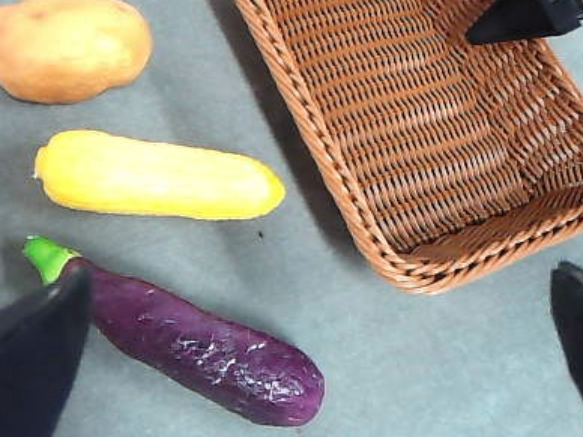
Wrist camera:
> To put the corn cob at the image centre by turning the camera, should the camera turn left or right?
left
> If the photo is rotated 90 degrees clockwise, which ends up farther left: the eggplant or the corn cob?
the eggplant
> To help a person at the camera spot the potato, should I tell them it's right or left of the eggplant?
left
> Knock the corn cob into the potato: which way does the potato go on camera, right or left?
left
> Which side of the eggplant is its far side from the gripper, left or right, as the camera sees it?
left
